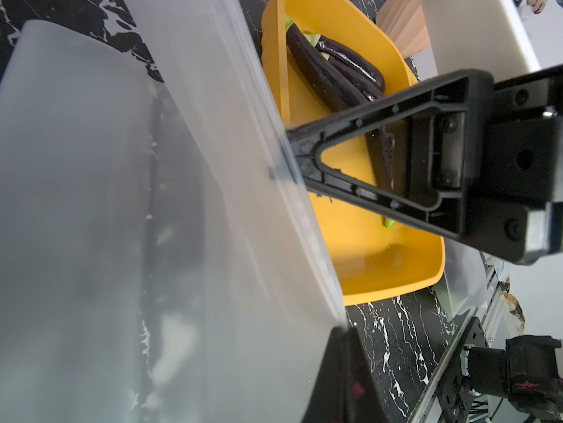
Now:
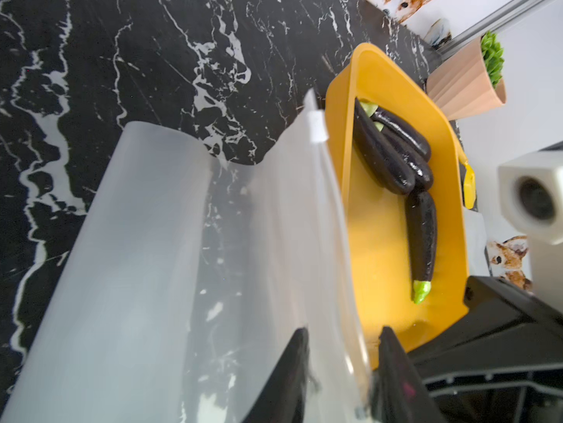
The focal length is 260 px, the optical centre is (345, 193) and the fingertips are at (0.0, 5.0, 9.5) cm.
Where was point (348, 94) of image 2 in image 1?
[277, 12]
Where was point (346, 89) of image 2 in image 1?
[275, 3]
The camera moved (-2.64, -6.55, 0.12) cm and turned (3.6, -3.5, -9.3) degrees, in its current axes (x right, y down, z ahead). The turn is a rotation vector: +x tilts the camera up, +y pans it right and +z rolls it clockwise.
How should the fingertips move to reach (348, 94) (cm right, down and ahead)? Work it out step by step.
Same point in image 1: (277, 12)
Lens distortion: small
Corrected for the turn = (277, 12) rotated by (-3.6, 3.5, 9.3) degrees = (323, 30)
Disparity in y = 30 − 94 = -64 px
Pixels from centre = 30 − 193 = -163 px
Depth = (focal length × move down − pixels from centre × move ahead) ÷ disparity = (260 × (-6.55) − (-163) × 0.12) ÷ (-64) = (-1703 − (-19.56)) ÷ (-64) = -1683.44 ÷ (-64) = 26.3 cm
Right of the camera ≈ 0.4 cm
Down from the camera ≈ -9.3 cm
From the fingertips = (right, down, depth) − fingertips = (0.4, -9.3, 26.3) − (0.0, 5.0, 9.5) = (0.4, -14.3, 16.8) cm
Between the fingers? no
